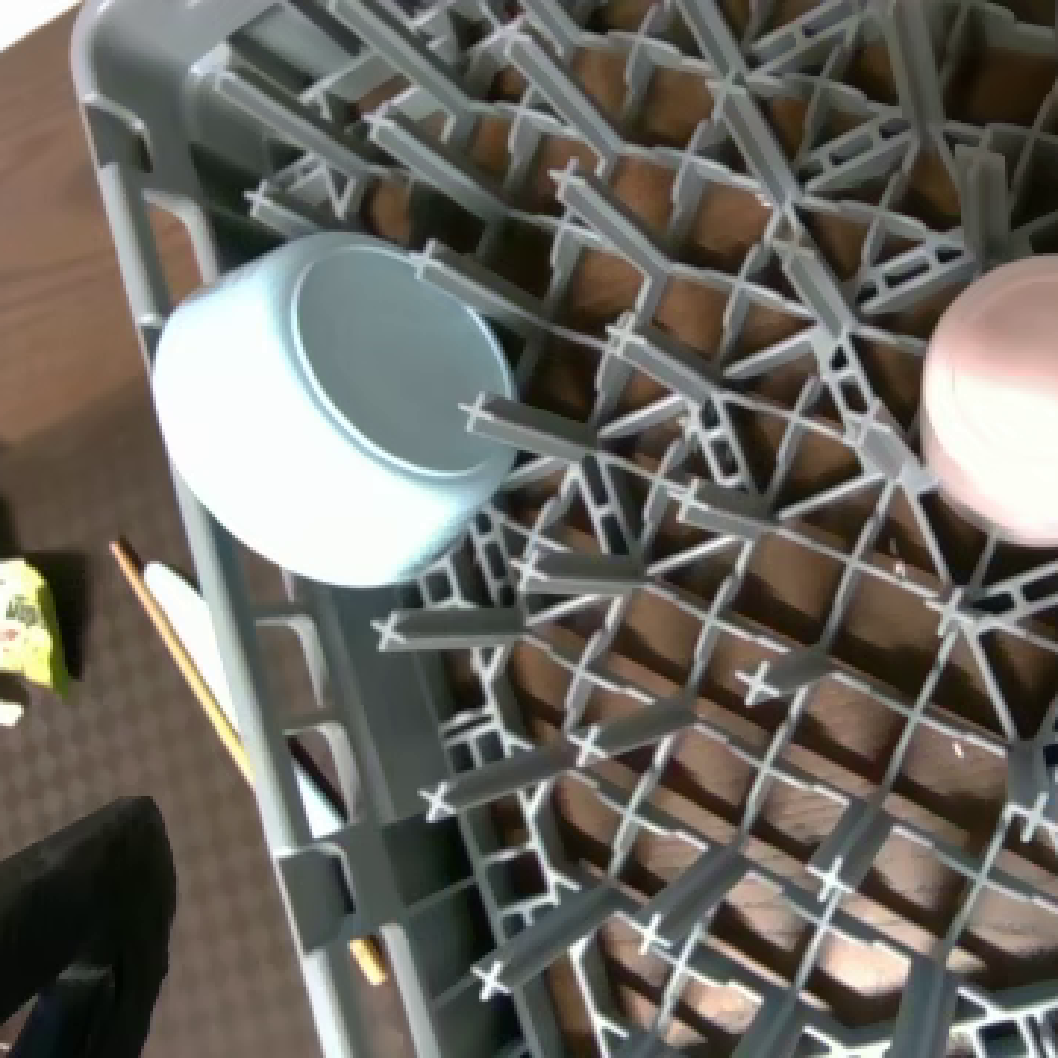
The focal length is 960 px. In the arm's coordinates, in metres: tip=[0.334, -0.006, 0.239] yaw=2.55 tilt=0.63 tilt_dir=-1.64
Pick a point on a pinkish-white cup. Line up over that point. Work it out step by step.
Pinkish-white cup: at (1053, 348)
Spot straight below the gripper: (914, 702)
Error right in the image ≈ 0.042 m
Error up in the image ≈ 0.088 m
Image right, in the arm's axes = (cos(yaw), sin(yaw)) = (cos(2.55), sin(2.55)) = (-0.830, 0.558)
Image up, in the arm's axes = (-sin(yaw), cos(yaw)) = (-0.558, -0.830)
Move = error right · image right + error up · image up = 0.042 · (-0.830, 0.558) + 0.088 · (-0.558, -0.830) = (-0.084, -0.050) m
Target = tip + move = (0.334, -0.006) + (-0.084, -0.050) = (0.250, -0.056) m
Distance to move = √((-0.084)² + (-0.050)²) = 0.098 m
Lined up before the move (within 0.02 m)? 0.098 ≥ 0.02, so no
